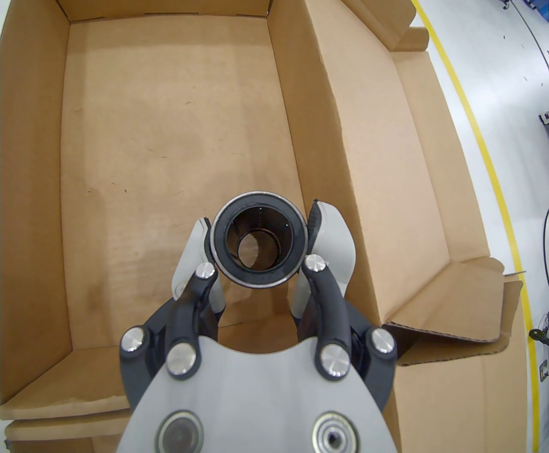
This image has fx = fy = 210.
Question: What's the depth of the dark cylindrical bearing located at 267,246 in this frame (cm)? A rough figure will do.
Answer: 18

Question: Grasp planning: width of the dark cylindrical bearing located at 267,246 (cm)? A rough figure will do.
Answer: 5

